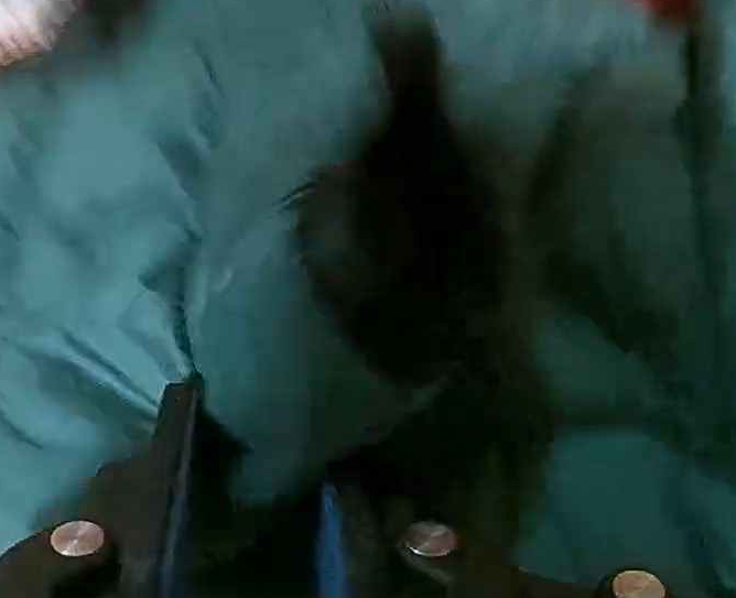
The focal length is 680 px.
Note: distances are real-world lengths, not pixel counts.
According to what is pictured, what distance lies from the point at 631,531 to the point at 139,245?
113mm

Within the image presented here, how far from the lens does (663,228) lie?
0.123m

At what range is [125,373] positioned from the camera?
12.4 cm

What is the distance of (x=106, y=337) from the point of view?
0.128m

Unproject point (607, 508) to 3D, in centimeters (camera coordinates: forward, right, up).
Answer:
(11.2, 4.3, -3.7)

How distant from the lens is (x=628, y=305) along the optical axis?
12.4 centimetres

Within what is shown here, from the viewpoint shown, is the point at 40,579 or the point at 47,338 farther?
the point at 47,338

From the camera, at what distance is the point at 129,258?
13.6 centimetres

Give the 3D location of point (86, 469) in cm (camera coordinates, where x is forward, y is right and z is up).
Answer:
(11.4, -5.0, -3.2)

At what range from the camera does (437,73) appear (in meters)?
0.160

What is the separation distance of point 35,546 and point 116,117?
0.384ft

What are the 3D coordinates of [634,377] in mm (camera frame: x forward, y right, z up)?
(121, 51, -15)

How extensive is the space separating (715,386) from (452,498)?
0.053 meters

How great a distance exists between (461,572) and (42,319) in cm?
10.0

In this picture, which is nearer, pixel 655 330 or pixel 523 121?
pixel 655 330

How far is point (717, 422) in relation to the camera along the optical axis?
113 millimetres

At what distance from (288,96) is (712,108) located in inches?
3.61

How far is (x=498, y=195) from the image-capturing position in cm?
14.8

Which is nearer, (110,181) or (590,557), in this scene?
(590,557)

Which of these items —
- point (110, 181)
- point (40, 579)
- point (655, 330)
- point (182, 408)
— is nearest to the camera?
point (40, 579)

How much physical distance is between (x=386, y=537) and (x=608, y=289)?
2.76 inches

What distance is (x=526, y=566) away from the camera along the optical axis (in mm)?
111

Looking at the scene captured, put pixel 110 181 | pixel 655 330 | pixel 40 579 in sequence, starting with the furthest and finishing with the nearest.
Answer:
pixel 110 181
pixel 655 330
pixel 40 579
